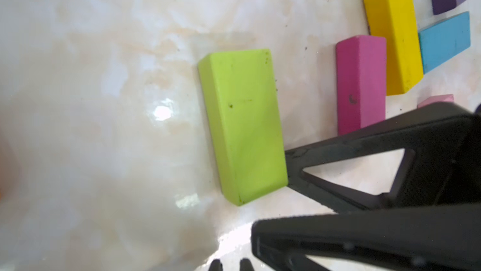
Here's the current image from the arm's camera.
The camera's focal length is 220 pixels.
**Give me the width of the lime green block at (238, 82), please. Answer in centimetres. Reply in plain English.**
From the image, the width of the lime green block at (238, 82) is estimated at 3.1 centimetres.

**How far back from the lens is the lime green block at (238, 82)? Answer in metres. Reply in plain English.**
From where the picture was taken, the lime green block at (238, 82) is about 0.088 metres away.

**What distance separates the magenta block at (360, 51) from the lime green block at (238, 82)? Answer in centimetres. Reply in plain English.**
The lime green block at (238, 82) lies at a distance from the magenta block at (360, 51) of about 8.4 centimetres.

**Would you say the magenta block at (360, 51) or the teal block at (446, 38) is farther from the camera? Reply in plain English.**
Of the magenta block at (360, 51) and the teal block at (446, 38), the more distant from the viewpoint is the teal block.

